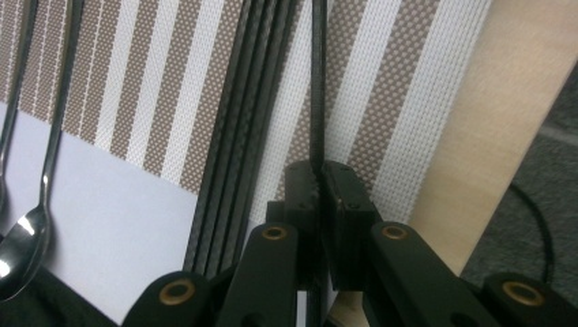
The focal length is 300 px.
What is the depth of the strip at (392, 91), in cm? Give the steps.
True size ≈ 1.0 cm
Opposite edges: (375, 85), (403, 95)
Size in the image = √((403 - 375)² + (95 - 85)²) = 30 px
Depth = focal length × true size / size in the image = 300 × 1.0 / 30 = 10.0 cm
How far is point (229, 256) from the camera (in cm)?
12.3
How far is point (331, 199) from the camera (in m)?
0.079
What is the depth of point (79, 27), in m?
0.149
